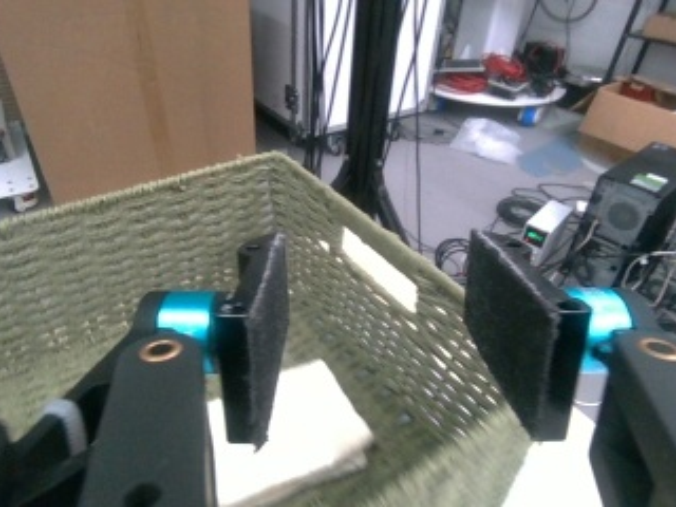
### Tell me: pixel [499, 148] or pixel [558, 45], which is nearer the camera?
pixel [499, 148]

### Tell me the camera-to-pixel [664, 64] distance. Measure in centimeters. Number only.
253

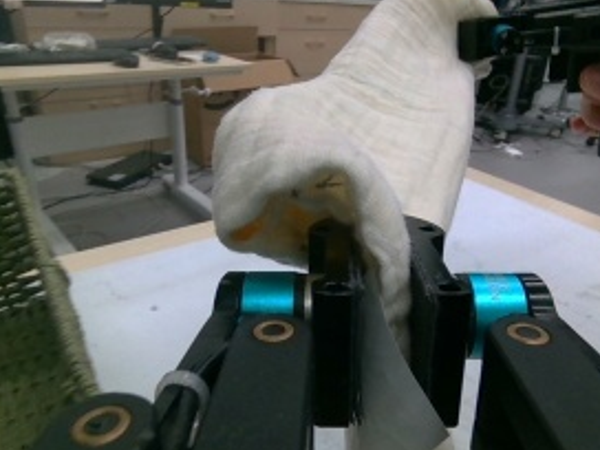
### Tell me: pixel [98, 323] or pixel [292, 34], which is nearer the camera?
pixel [98, 323]

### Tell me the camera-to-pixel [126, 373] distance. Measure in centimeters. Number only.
34

